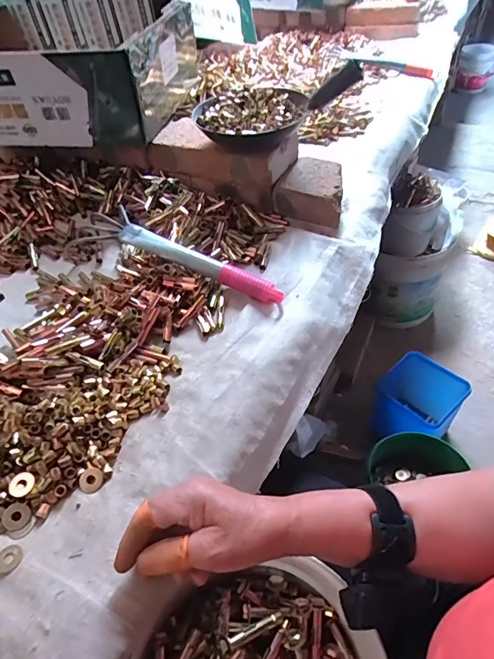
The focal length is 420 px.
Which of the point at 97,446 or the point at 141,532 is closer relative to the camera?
the point at 141,532

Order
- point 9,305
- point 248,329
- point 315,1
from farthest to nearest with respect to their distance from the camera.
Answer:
1. point 315,1
2. point 9,305
3. point 248,329

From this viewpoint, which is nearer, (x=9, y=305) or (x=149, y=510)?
(x=149, y=510)

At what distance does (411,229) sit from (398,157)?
21.5cm

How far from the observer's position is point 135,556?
0.32m

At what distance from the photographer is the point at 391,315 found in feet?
3.71

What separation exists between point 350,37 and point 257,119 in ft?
2.90

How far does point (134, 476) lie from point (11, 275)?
38.3 centimetres

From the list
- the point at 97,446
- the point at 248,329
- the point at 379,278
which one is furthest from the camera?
the point at 379,278

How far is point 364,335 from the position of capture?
109.4cm

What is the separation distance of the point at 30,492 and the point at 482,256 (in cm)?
142.9

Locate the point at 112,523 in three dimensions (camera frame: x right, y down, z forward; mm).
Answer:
(-117, 167, 359)

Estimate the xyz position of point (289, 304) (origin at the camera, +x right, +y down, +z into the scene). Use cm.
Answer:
(5.5, -3.2, 53.5)

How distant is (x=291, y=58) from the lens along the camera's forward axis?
123.0cm

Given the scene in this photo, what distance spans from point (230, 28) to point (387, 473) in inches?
44.25

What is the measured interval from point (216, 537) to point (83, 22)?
819 millimetres

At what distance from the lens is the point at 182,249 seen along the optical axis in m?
0.55

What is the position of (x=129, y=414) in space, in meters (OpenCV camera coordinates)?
(-0.121, 0.087, 0.429)

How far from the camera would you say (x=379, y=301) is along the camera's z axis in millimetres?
1087

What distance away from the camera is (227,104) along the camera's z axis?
623 millimetres

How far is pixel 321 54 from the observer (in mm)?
1185

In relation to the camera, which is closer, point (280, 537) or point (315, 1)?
point (280, 537)

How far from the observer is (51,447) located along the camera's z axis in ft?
1.28
